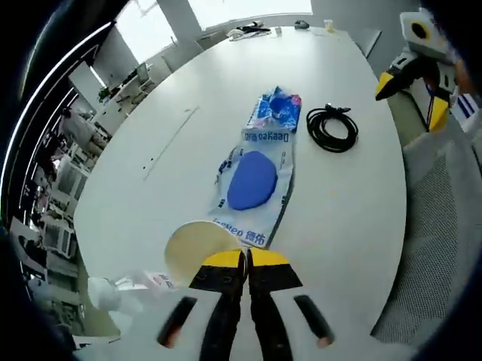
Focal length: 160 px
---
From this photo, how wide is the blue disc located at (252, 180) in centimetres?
7.4 cm
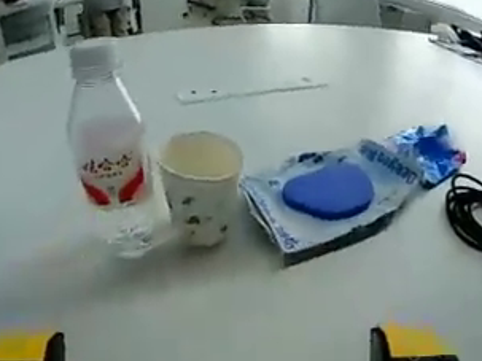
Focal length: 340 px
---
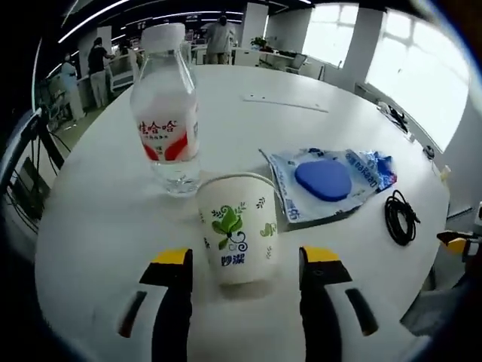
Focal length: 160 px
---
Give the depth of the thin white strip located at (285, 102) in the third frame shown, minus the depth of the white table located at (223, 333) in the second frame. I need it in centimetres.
19.6 cm
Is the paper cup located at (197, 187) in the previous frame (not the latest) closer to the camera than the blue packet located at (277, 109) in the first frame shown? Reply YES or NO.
YES
